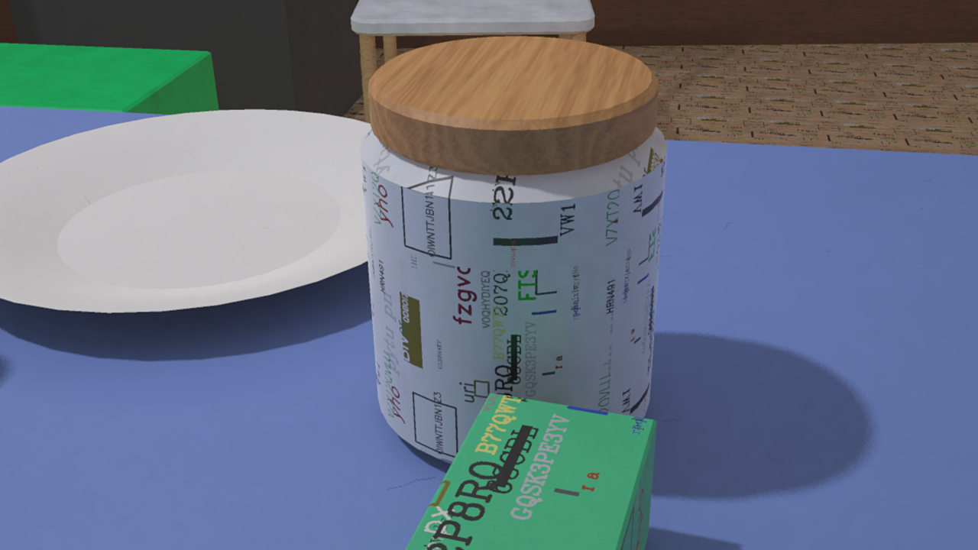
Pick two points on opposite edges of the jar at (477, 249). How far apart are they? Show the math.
Real size ≈ 8.3 cm
Edge pixels: (367, 257), (660, 236)
Size in the image = √((660 - 367)² + (257 - 236)²) = 294 px
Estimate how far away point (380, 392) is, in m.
0.330
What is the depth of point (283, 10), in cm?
233.5
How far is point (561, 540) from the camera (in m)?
0.232
